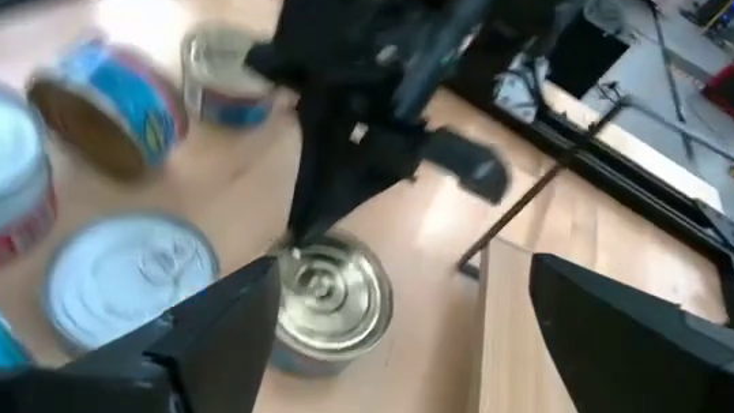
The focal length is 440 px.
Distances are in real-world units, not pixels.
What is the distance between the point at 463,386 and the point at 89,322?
230mm

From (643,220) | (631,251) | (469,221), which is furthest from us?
(643,220)

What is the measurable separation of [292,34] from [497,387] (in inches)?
8.92

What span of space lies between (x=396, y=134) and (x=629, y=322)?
0.18m

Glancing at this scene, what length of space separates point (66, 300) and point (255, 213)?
13.4 centimetres

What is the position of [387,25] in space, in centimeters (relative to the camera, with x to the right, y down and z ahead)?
(0.9, -8.2, 19.8)

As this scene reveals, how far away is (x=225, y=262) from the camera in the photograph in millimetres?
285

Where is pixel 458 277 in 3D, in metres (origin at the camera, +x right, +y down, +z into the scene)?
(0.074, 0.057, 0.360)

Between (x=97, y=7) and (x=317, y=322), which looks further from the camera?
(x=97, y=7)

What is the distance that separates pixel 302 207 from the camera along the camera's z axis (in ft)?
0.87

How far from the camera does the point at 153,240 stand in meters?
0.24

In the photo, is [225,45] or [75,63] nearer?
[75,63]

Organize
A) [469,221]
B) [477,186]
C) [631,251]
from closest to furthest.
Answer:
[477,186]
[469,221]
[631,251]

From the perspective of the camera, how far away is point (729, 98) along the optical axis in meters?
3.53

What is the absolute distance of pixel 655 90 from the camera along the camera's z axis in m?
3.18

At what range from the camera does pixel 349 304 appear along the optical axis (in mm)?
258

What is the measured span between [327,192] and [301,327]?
7.7cm

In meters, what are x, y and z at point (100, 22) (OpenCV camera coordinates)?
(-0.228, -0.157, 0.368)

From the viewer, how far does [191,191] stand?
30.7cm

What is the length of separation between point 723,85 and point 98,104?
4534 mm

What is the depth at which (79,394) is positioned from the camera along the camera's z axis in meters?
0.04

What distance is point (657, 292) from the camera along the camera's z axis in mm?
456

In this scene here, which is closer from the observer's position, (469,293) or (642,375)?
(642,375)
